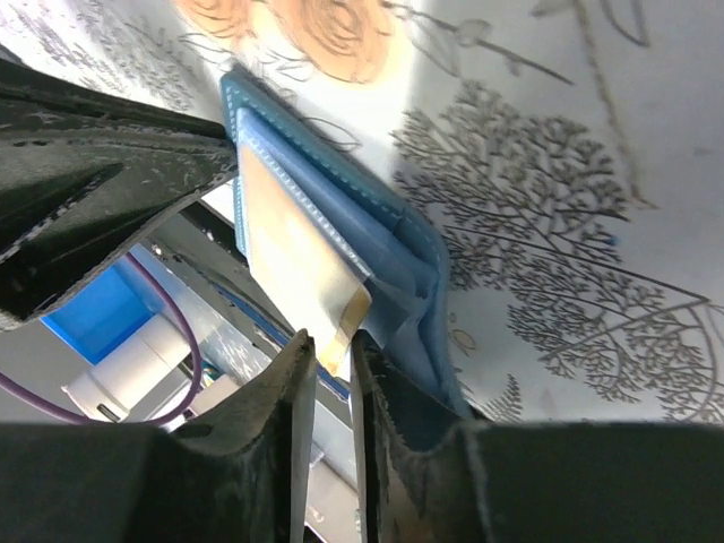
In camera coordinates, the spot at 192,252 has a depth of 29.1 centimetres.
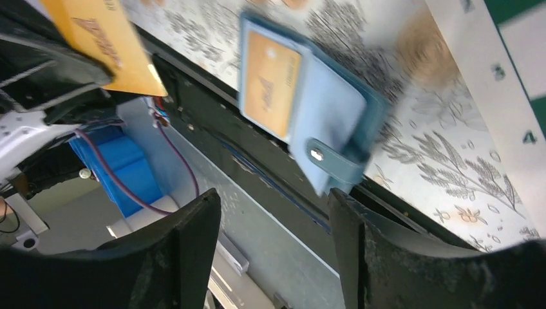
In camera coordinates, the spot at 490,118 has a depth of 14.7 centimetres.
